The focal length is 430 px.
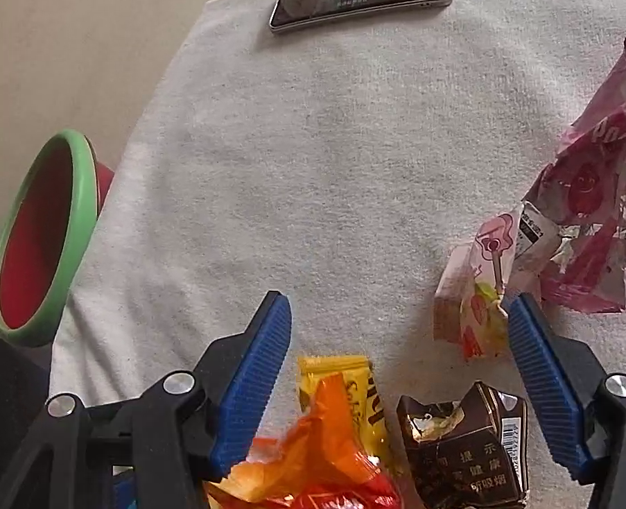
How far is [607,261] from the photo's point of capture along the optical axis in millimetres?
156

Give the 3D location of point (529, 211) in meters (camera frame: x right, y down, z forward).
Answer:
(0.093, -0.017, 0.166)

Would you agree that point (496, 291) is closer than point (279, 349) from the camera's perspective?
No

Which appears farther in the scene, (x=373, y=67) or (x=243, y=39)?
(x=243, y=39)

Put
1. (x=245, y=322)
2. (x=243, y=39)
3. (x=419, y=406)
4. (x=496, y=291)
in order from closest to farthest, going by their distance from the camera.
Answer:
(x=496, y=291) < (x=419, y=406) < (x=245, y=322) < (x=243, y=39)

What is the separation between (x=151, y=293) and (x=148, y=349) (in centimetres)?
4.3

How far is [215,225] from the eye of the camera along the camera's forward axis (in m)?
0.303

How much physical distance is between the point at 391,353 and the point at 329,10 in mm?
264

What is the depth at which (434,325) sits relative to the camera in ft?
0.643

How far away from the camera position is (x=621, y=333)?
6.31 inches

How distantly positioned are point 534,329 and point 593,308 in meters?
0.092

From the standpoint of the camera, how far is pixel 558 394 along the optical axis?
7.3 centimetres

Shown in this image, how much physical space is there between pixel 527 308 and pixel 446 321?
0.091 metres

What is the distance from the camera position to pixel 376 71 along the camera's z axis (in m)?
0.273

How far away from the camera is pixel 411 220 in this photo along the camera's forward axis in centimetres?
23.2

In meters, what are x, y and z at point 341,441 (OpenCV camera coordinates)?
(0.008, 0.073, 0.155)

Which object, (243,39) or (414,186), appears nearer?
(414,186)

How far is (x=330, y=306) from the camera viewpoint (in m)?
0.241

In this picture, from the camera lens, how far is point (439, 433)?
0.157m

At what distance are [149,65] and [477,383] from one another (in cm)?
68.7

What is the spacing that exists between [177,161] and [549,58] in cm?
29.7

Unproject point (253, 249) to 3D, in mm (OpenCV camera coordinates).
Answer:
(-39, -3, 280)

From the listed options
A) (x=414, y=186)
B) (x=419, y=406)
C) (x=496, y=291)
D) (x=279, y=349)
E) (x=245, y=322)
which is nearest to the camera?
(x=279, y=349)
